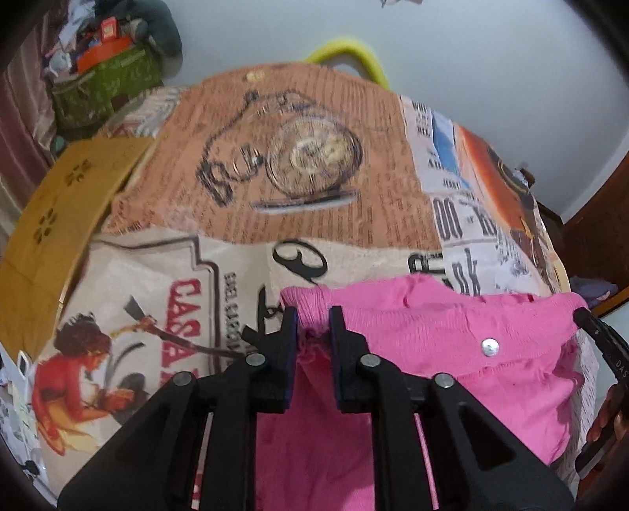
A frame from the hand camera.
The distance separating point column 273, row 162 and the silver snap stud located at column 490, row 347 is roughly 32 cm.
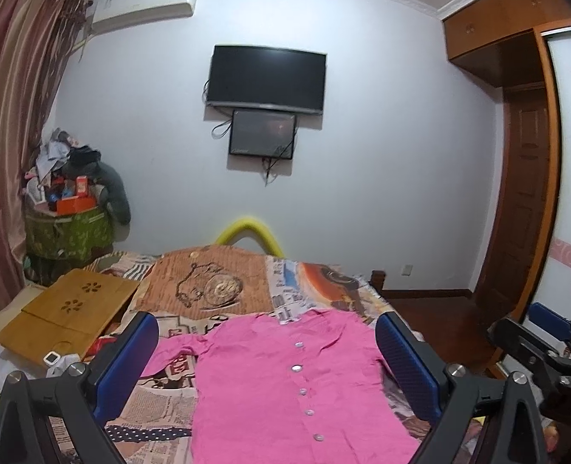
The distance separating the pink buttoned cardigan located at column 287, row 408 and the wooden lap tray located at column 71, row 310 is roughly 70 cm.
